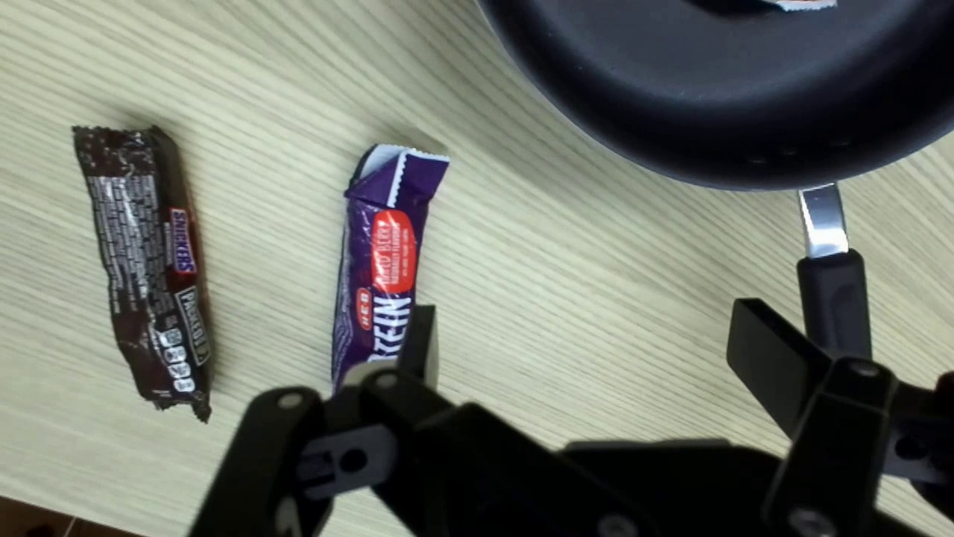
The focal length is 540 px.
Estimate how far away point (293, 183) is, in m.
0.25
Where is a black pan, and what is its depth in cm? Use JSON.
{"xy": [671, 142], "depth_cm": 23.6}
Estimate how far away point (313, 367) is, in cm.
28.6
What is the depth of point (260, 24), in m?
0.23
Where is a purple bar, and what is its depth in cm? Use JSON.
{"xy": [380, 246], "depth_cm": 23.3}
